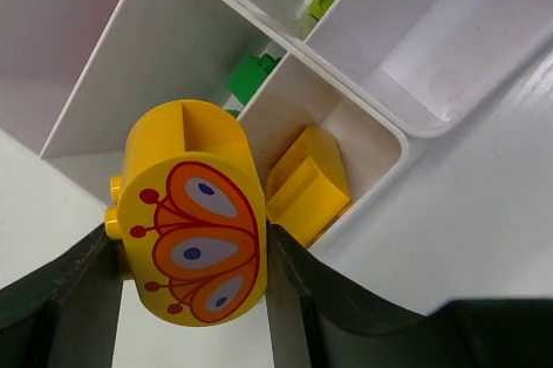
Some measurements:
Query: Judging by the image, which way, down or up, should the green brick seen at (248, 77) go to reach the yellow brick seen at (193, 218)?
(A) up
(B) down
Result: (B) down
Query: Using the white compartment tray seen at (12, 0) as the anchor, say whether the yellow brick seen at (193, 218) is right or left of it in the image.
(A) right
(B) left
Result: (A) right
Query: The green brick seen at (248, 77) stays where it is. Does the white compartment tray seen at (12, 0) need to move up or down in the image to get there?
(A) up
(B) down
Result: (B) down
